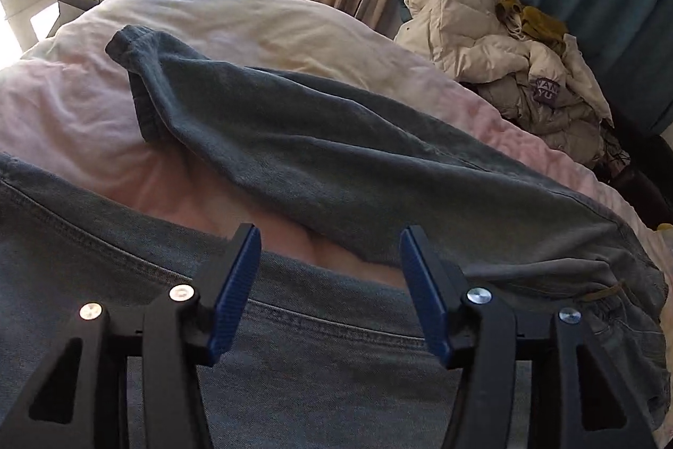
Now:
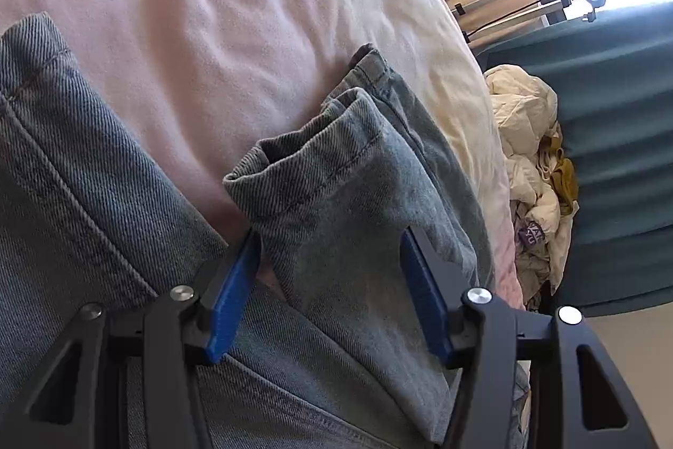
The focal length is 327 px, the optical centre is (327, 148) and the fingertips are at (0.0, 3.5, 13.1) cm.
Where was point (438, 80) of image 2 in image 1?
[268, 42]
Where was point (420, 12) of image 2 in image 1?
[226, 16]
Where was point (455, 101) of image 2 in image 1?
[292, 44]
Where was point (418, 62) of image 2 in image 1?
[236, 45]
